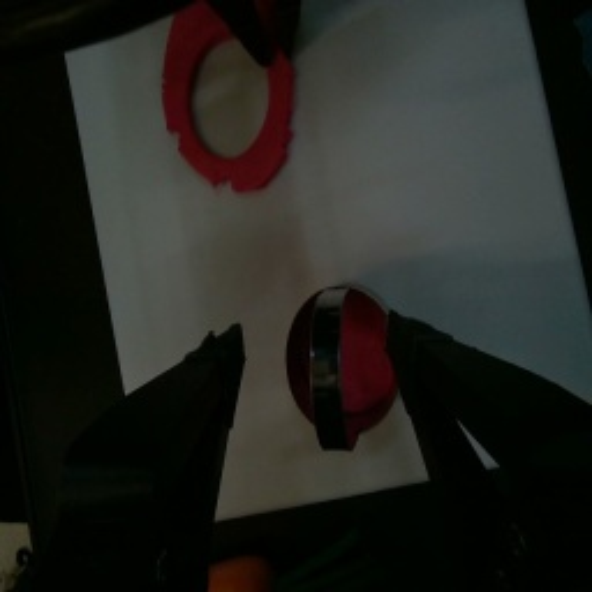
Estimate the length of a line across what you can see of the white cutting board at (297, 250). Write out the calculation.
Physical span: about 27.4 cm
Edges: (106, 285), (566, 201)
Span in pixels = sqrt((566 - 106)^2 + (285 - 201)^2) = 468 px
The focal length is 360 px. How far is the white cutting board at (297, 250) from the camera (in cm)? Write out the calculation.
Depth = focal length * physical span / span in pixels = 360 * 27.4 / 468 = 21.1 cm
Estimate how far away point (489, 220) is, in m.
0.185
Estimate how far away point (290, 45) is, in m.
0.206
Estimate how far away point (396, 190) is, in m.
0.196
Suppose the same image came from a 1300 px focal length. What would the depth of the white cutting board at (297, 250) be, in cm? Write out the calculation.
Depth = focal length * physical span / span in pixels = 1300 * 27.4 / 468 = 76.1 cm
